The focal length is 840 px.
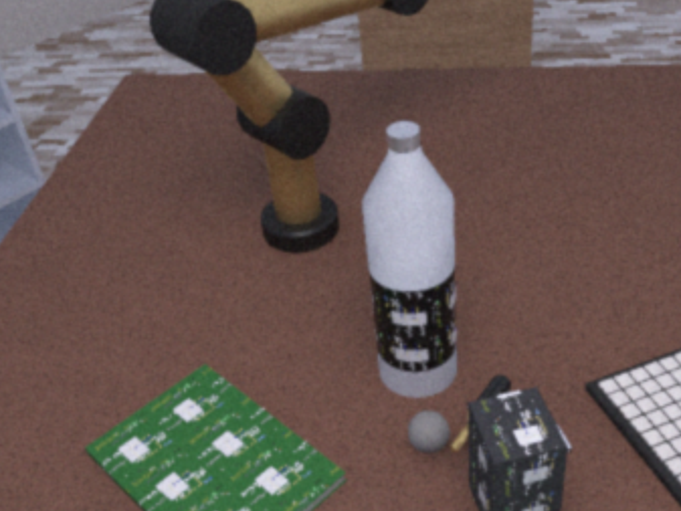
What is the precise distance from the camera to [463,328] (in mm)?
1000

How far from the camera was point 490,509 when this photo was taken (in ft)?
2.448

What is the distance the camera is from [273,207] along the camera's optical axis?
1178 millimetres

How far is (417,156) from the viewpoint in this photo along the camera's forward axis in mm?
769

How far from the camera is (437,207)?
2.570 ft

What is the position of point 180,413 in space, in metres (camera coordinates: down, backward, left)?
(0.172, -0.924, 0.174)

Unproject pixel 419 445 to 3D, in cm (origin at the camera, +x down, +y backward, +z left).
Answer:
(19.0, -84.1, -7.9)

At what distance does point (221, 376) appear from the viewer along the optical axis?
96.1cm

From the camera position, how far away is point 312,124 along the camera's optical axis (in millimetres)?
1051

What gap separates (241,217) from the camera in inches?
48.33

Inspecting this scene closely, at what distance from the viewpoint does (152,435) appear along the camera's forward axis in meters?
0.903

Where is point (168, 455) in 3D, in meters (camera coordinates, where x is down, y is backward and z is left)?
(0.207, -0.879, 0.178)
